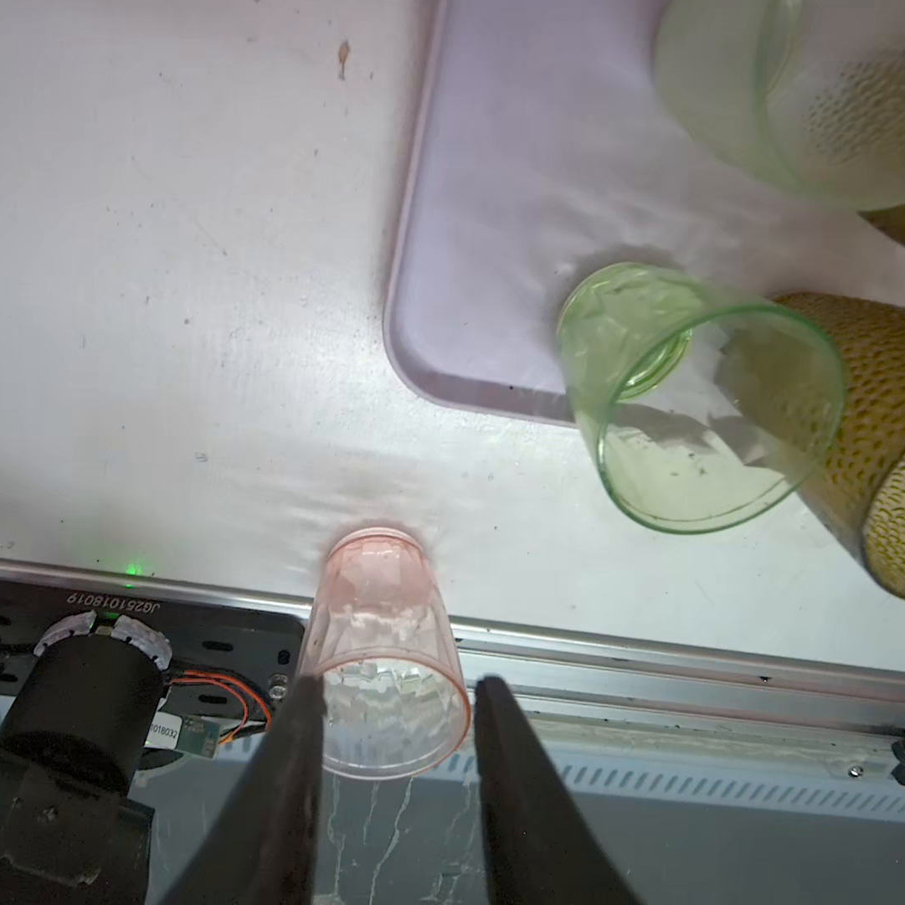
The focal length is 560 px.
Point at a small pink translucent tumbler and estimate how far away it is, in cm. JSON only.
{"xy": [379, 641], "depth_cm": 21.2}
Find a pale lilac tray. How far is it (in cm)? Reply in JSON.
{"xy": [557, 174], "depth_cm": 20.8}
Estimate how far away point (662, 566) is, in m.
0.30
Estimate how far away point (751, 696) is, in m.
0.35
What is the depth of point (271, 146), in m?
0.20
